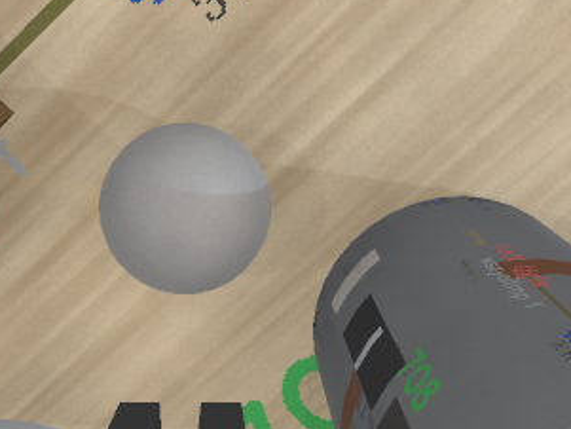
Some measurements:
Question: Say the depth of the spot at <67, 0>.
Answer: approximately 179 millimetres

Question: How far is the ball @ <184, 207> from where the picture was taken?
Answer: approximately 156 millimetres

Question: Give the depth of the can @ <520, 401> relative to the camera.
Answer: approximately 111 millimetres

